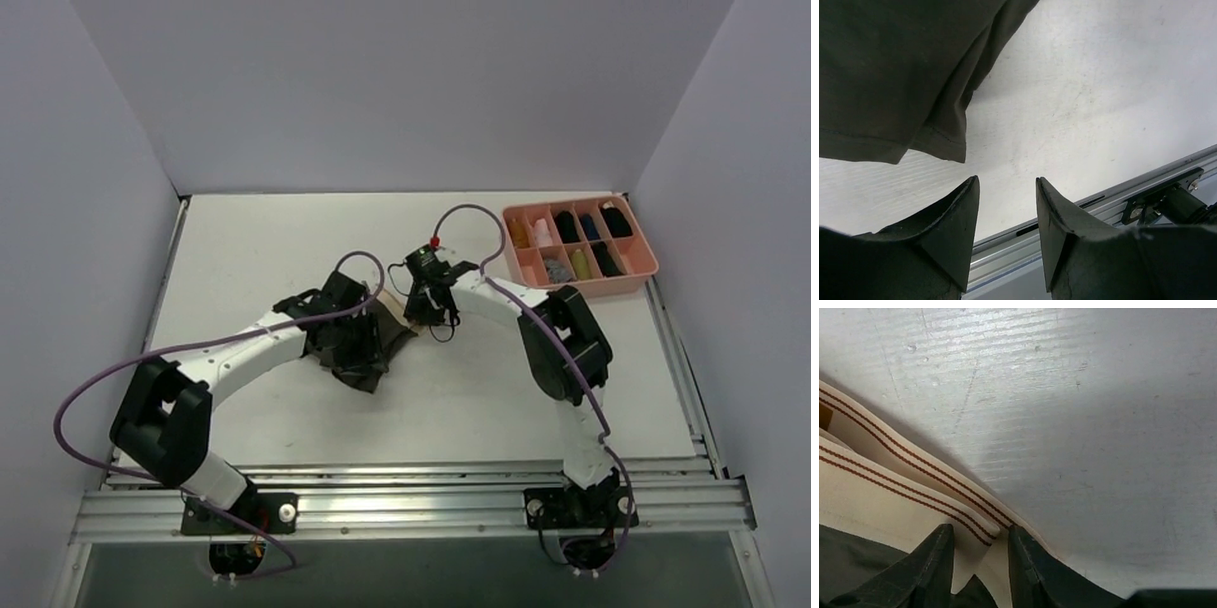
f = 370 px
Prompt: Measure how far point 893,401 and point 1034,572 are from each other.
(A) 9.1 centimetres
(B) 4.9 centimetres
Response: (A)

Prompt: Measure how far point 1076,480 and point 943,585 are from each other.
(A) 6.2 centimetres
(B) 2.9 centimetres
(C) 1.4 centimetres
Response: (A)

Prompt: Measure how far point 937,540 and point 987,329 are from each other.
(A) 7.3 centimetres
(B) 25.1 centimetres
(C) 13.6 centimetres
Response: (A)

